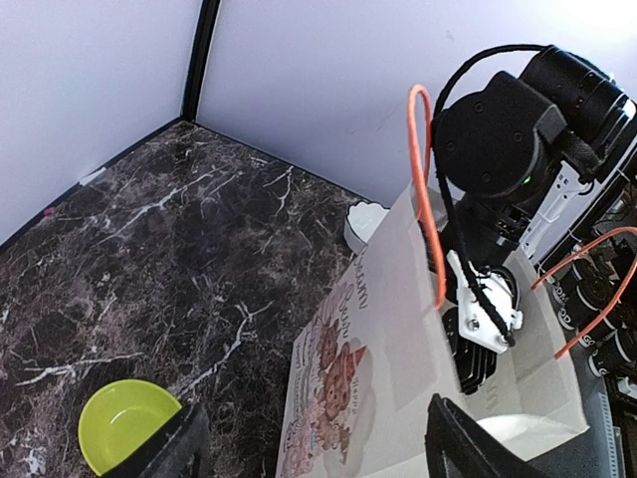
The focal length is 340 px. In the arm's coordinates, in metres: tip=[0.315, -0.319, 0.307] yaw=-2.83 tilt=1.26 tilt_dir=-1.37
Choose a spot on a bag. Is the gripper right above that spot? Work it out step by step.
Bag: at (372, 358)
Spot straight below the gripper: below the picture
Gap right in the picture ≈ 0.068 m
Gap up in the picture ≈ 0.074 m
Picture right, in the arm's axes = (cos(yaw), sin(yaw)) = (cos(-2.83), sin(-2.83)) = (-0.952, -0.307)
Picture up, in the arm's axes = (-sin(yaw), cos(yaw)) = (0.307, -0.952)
Move = gap right × picture right + gap up × picture up = 0.068 × (-0.952, -0.307) + 0.074 × (0.307, -0.952) = (-0.042, -0.091) m
New position = tip + move = (0.315, -0.319) + (-0.042, -0.091) = (0.273, -0.410) m
Length of the move = √((-0.042)² + (-0.091)²) = 0.100 m
Lined up (within 0.02 m)? 0.100 ≥ 0.02, so no
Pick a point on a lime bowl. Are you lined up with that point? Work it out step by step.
Lime bowl: at (126, 410)
Spot straight below the gripper: below the picture
Gap right in the picture ≈ -0.118 m
Gap up in the picture ≈ 0.062 m
Picture right, in the arm's axes = (cos(yaw), sin(yaw)) = (cos(-2.83), sin(-2.83)) = (-0.952, -0.307)
Picture up, in the arm's axes = (-sin(yaw), cos(yaw)) = (0.307, -0.952)
Move = gap right × picture right + gap up × picture up = -0.118 × (-0.952, -0.307) + 0.062 × (0.307, -0.952) = (0.131, -0.023) m
New position = tip + move = (0.315, -0.319) + (0.131, -0.023) = (0.446, -0.342) m
Length of the move = √(0.131² + (-0.023)²) = 0.133 m
Lined up (within 0.02 m)? 0.133 ≥ 0.02, so no
